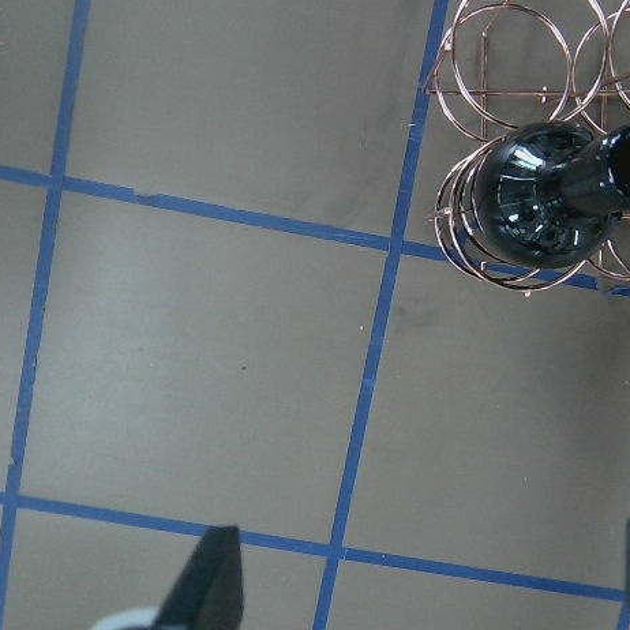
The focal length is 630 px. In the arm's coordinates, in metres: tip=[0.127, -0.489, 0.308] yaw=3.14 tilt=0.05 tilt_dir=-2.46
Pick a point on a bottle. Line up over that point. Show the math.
Bottle: at (552, 187)
Spot straight below the gripper: (383, 355)
Error right in the picture ≈ 0.067 m
Error up in the picture ≈ 0.100 m
Picture right, in the arm's axes = (cos(yaw), sin(yaw)) = (cos(3.14), sin(3.14)) = (-1.000, 0.002)
Picture up, in the arm's axes = (-sin(yaw), cos(yaw)) = (-0.002, -1.000)
Move = error right × picture right + error up × picture up = 0.067 × (-1.000, 0.002) + 0.100 × (-0.002, -1.000) = (-0.067, -0.100) m
New position = tip + move = (0.127, -0.489) + (-0.067, -0.100) = (0.060, -0.589) m
Length of the move = √((-0.067)² + (-0.100)²) = 0.120 m
Lined up before the move (within 0.02 m)? 0.120 ≥ 0.02, so no
